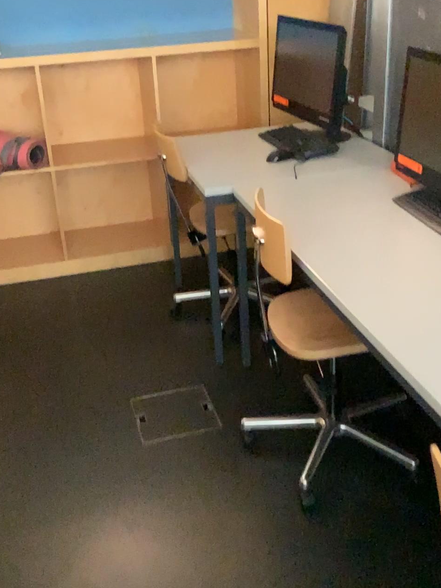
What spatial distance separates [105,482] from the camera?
234 centimetres

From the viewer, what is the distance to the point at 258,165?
2866 millimetres

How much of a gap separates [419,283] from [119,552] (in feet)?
3.59

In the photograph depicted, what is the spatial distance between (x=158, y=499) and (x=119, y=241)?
2014 millimetres

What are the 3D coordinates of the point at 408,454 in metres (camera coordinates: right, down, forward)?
(0.60, 0.51, 2.36)

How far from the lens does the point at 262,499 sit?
7.31ft

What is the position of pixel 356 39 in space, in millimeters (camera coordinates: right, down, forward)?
(657, -1227, 3531)

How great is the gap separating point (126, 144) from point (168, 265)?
674mm

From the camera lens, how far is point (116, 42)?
3.80 m

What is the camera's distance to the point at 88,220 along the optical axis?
412cm

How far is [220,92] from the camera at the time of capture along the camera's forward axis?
3976mm

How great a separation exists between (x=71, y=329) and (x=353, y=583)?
69.8 inches

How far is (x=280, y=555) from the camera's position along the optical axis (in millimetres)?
2026

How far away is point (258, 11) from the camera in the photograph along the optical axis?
3.57 m

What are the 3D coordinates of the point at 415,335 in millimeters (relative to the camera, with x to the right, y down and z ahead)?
(423, 90, 1601)

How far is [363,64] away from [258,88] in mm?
549

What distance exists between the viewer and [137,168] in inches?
161

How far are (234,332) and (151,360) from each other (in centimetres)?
39
